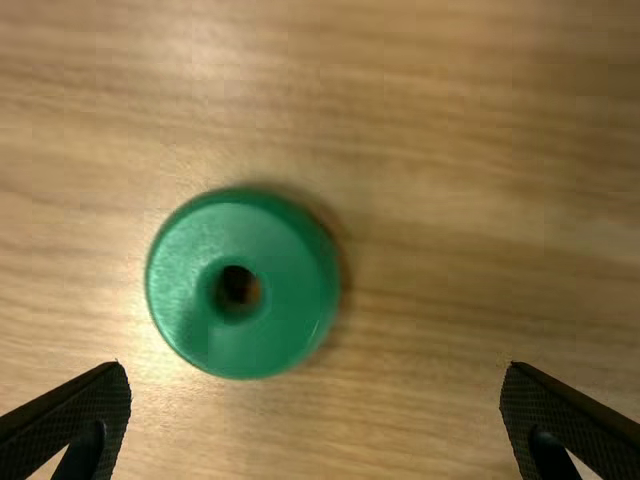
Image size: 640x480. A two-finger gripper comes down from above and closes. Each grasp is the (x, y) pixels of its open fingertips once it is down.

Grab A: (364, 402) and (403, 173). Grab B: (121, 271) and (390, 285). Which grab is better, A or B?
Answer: B

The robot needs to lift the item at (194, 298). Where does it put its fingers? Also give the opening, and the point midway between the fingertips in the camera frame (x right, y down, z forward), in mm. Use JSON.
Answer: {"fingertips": [[162, 185], [336, 365]], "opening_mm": 79, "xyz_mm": [-20, 11, 122]}

